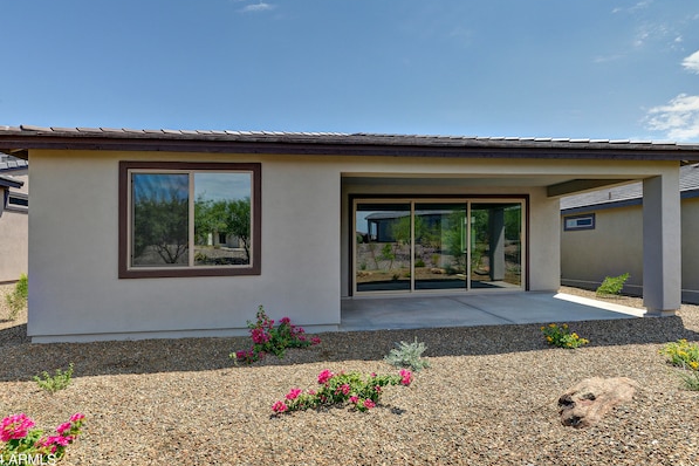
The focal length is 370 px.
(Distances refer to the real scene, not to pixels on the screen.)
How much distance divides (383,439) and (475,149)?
197 inches

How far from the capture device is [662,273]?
23.3 feet

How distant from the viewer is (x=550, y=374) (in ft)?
14.6

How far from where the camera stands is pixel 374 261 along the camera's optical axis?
32.8ft

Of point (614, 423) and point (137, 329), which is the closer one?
point (614, 423)

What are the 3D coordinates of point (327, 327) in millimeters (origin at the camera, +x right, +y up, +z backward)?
(-378, -1592, -6324)

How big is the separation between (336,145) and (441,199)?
197 inches

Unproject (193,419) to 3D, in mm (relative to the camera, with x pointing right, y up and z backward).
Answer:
(-1387, -1662, -3322)

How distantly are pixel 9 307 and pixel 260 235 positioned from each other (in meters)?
6.76

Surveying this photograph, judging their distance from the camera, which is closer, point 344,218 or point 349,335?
point 349,335

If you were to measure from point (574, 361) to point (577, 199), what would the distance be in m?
12.1

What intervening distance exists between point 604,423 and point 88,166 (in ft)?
23.0

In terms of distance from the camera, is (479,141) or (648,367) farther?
(479,141)

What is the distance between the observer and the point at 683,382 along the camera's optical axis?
394 centimetres

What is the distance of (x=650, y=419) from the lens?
293cm

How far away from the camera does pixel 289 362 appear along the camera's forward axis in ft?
16.2

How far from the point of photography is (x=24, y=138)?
17.1ft

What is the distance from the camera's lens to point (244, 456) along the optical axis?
2.73 meters

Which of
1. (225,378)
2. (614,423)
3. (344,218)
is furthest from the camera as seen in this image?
(344,218)

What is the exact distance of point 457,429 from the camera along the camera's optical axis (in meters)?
3.11

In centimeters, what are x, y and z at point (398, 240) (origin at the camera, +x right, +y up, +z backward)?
(133, -20, -1014)

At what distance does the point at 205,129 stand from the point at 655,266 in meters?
8.62

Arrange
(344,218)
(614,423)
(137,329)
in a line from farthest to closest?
(344,218) > (137,329) > (614,423)
